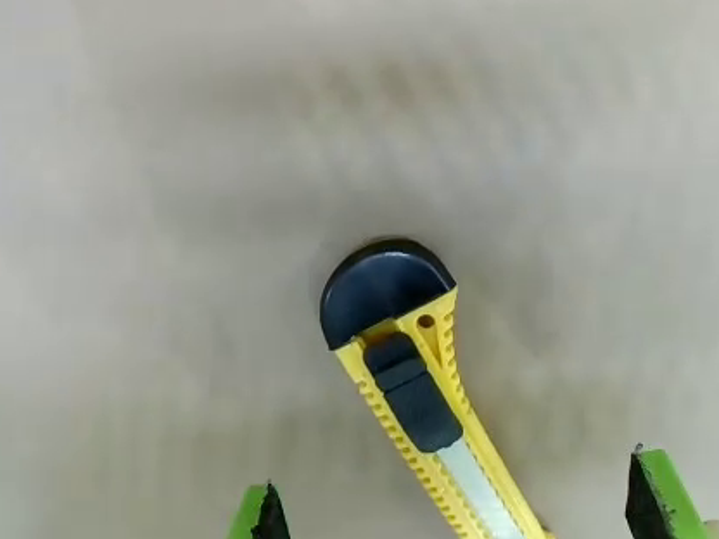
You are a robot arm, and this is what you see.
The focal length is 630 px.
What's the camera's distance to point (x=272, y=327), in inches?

About 6.8 inches from the camera.

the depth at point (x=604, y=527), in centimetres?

The camera is 18.6 centimetres from point (x=604, y=527).

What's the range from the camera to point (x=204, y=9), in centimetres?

15.1 centimetres or so.

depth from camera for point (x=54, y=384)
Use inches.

Depth: 7.1 inches.

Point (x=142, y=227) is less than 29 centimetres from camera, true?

Yes

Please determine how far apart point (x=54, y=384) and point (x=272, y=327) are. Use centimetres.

It comes to 7.6 centimetres.

